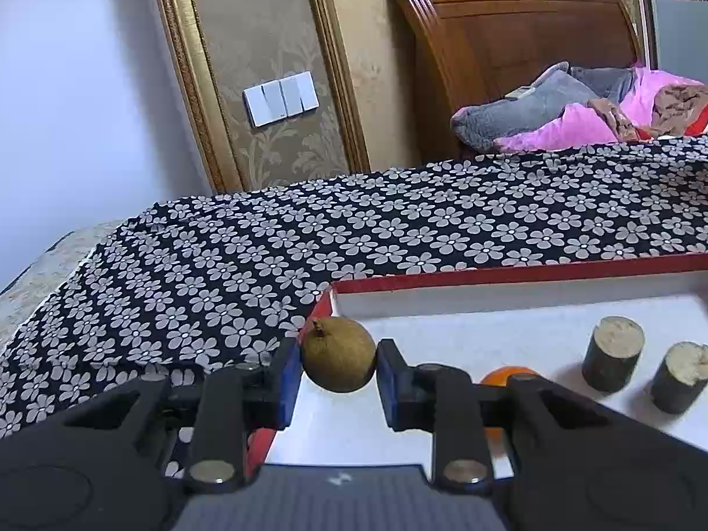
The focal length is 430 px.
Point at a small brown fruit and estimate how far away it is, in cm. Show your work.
Pixel: (338, 350)
Endpoints: (338, 317), (338, 392)
Size in pixels = 392 - 317 = 75 px
Real size ~ 2.3 cm
Distance = focal length * real size / size in pixels = 430 * 2.3 / 75 = 13.2 cm
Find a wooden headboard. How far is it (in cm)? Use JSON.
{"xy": [486, 37], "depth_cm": 120.1}
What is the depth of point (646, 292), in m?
0.26
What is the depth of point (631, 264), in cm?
25.9
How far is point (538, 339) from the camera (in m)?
0.27
